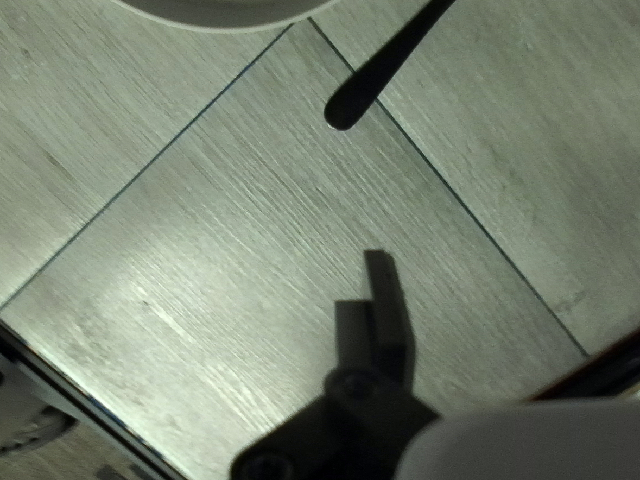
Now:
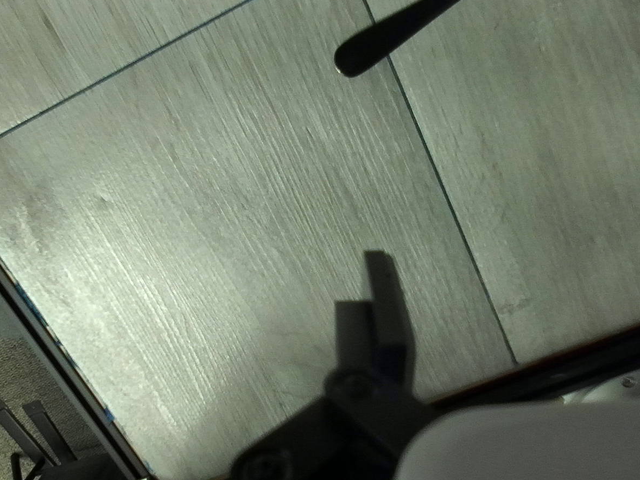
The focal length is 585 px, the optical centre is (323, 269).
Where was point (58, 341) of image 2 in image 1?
[139, 436]
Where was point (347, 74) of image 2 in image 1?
[341, 127]
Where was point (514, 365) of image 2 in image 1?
[586, 358]
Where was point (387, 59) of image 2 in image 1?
[377, 102]
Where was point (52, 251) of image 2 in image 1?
[113, 360]
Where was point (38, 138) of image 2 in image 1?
[73, 264]
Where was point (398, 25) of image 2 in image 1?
[378, 67]
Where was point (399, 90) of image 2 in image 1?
[396, 128]
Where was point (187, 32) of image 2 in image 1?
[180, 132]
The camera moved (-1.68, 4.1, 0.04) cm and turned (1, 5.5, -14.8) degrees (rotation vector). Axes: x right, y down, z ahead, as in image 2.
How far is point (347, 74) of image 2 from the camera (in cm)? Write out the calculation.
Match in image 1: (341, 127)
Lens distortion: small
With the camera's turn undone = (341, 127) rotated by (-1, -5.5, 14.8) degrees = (320, 140)
Disparity in y = 140 - 74 = 66 px
Pixels from centre = 140 - 269 = -129 px
Depth = (focal length × move down - pixels from centre × move ahead) / disparity = (585 × 4.1 - (-129) × 0.04) / 66 = (2398.5 - (-5.16)) / 66 = 2403.66 / 66 = 36.4 cm
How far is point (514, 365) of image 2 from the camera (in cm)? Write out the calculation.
Match in image 1: (586, 358)
Lens distortion: small
With the camera's turn undone = (586, 358) rotated by (-1, -5.5, 14.8) degrees = (491, 420)
Disparity in y = 420 - 365 = 55 px
Pixels from centre = 420 - 269 = 151 px
Depth = (focal length × move down - pixels from centre × move ahead) / disparity = (585 × 4.1 - 151 × 0.04) / 55 = (2398.5 - 6.04) / 55 = 2392.46 / 55 = 43.5 cm
